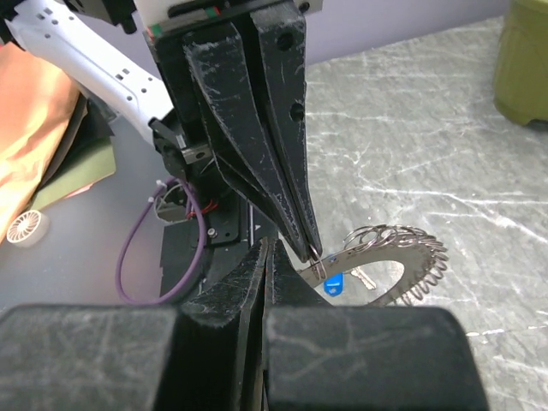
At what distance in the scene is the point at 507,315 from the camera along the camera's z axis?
1.058 ft

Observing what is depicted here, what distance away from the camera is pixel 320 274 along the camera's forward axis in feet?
0.633

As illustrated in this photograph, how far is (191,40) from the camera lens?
128 millimetres

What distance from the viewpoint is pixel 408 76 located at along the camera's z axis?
54.8 cm

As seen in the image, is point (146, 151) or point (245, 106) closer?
point (245, 106)

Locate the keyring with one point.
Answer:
(385, 257)

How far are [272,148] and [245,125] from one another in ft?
0.061

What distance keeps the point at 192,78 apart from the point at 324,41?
21.98 inches

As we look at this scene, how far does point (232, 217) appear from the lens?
0.461 metres

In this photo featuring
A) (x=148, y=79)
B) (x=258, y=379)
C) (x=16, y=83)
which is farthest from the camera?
(x=16, y=83)

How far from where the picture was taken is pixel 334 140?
1.669 ft

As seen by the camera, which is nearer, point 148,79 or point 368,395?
point 368,395

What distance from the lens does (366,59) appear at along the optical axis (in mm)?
601

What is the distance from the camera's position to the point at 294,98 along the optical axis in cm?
15.5

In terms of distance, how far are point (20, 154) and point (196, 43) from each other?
663 millimetres

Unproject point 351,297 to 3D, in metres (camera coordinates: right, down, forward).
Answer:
(0.078, 0.103, 0.370)

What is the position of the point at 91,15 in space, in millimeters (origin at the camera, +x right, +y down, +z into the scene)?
(-130, -129, 229)

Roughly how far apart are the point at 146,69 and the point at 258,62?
605mm
